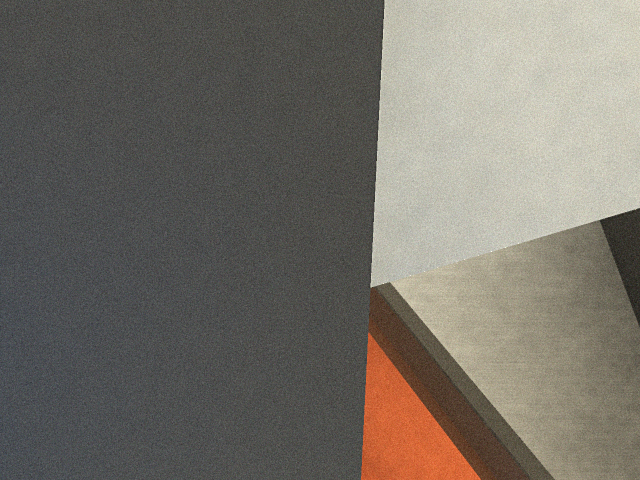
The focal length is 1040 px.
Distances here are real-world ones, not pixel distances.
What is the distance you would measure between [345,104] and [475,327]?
60.4cm

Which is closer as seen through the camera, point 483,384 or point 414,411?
point 414,411

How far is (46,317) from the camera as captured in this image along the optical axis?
0.945 feet

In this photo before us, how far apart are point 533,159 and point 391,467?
0.364 metres

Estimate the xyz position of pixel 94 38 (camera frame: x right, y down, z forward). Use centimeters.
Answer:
(-5.4, -4.8, 24.9)

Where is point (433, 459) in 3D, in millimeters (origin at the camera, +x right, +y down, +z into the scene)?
(68, 131, 623)

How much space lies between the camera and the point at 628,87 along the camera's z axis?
0.375 m

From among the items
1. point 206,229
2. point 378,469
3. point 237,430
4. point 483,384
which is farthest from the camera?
point 483,384

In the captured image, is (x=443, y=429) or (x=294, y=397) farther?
(x=443, y=429)

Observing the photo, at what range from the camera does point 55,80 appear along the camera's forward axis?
0.250m

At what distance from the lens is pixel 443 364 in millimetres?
604

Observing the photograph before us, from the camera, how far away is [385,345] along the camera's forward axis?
657 millimetres

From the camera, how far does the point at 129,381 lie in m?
0.314

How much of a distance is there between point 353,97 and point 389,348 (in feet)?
1.247

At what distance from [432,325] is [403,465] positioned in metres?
0.222

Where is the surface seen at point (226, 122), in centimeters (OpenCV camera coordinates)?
(-2.5, -3.1, 27.8)

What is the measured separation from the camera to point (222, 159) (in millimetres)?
284

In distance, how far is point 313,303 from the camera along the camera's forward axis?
0.330 m

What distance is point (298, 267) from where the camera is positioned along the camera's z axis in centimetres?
31.9

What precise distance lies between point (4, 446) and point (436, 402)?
1.154ft

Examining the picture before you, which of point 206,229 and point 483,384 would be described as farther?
point 483,384

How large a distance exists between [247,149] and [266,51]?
0.029m

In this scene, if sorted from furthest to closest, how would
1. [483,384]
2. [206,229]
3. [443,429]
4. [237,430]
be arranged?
[483,384]
[443,429]
[237,430]
[206,229]
